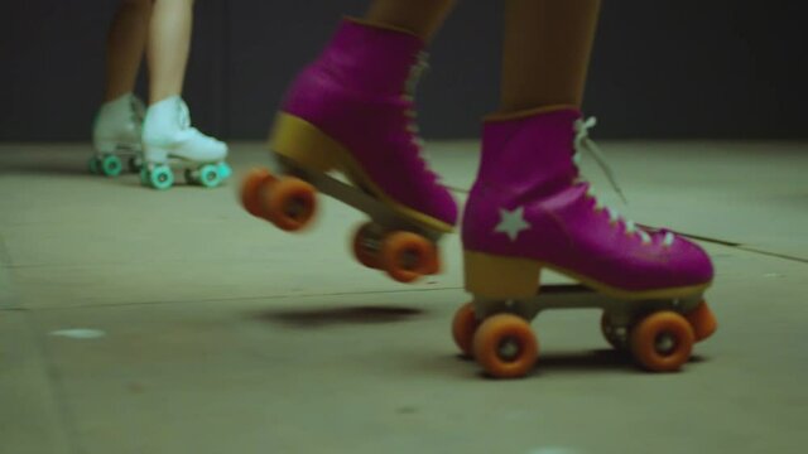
Need to know how long the metal skate plate located at 583,302 is before moving on.
A. 0.16m
B. 0.23m
Answer: B
What's the physical length of the gold skate sole located at 529,279?
A. 0.25m
B. 0.54m
Answer: A
In three-dimensional space, how far apart are the gold skate sole located at 529,279 and the skate wheel set located at 619,328?
A. 0.08m
B. 0.23m
C. 0.13m
Answer: C
how far is it the white shoelace located at 610,175 to the metal skate plate located at 583,302
A. 0.32m
B. 0.19m
C. 0.55m
Answer: B
distance from camera to the white shoelace located at 610,175?
A. 4.23m
B. 1.24m
C. 2.29m
D. 7.79m
Answer: C
